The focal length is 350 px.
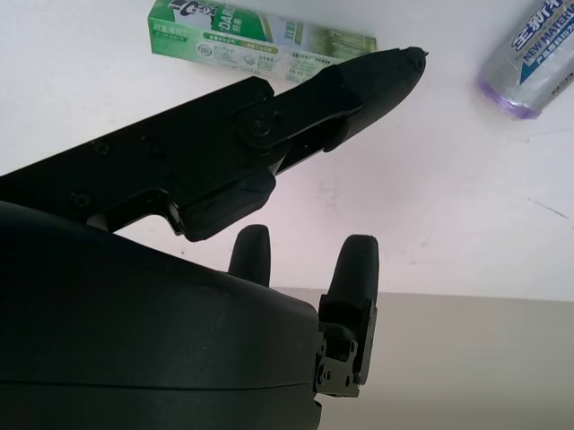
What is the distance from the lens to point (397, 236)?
1.394 ft

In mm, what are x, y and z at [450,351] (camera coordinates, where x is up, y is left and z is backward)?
(-206, -237, -531)

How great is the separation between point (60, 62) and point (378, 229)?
1.142ft

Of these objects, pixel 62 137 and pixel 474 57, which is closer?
pixel 474 57

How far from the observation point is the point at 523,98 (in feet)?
0.720

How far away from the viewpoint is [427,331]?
53.9cm

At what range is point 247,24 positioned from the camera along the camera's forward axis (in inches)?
8.89

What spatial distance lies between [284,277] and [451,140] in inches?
12.33

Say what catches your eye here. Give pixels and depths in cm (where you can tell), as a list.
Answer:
- roll (533, 59): 20.7 cm
- box (259, 44)

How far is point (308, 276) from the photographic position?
1.718ft

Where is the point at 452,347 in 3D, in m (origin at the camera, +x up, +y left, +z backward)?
(-0.199, -0.239, -0.530)

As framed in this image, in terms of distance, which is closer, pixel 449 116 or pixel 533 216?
pixel 449 116

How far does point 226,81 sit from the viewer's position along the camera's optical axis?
28.2cm

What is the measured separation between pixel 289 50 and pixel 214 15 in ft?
0.176

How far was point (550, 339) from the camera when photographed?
50.5cm

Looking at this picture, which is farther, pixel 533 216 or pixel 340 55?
pixel 533 216

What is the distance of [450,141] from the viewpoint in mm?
309

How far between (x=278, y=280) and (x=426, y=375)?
0.888 ft
